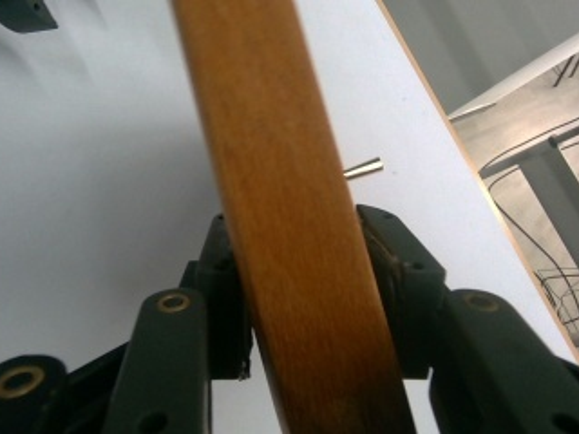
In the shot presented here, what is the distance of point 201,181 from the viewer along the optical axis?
22.1cm

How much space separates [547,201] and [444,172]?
149.6 centimetres

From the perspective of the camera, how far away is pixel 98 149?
0.191 meters

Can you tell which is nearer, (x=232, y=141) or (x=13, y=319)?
(x=232, y=141)

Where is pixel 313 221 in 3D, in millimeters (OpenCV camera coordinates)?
(4, 1, 73)

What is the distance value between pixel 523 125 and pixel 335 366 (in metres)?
3.053

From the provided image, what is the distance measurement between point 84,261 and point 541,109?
3560 millimetres

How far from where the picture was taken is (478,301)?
7.6cm

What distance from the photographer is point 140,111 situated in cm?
21.2

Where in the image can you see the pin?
[362, 167]

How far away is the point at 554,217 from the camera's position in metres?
1.607

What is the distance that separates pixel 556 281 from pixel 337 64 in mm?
2288

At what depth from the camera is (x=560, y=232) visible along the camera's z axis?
161.2cm

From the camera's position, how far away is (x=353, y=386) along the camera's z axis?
0.071m

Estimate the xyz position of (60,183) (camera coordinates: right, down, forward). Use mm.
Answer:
(-105, -15, 174)

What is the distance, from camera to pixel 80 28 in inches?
8.13

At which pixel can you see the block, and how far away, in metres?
(266,136), 0.074 metres

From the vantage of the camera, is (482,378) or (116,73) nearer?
(482,378)

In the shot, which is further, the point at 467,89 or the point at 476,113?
the point at 476,113
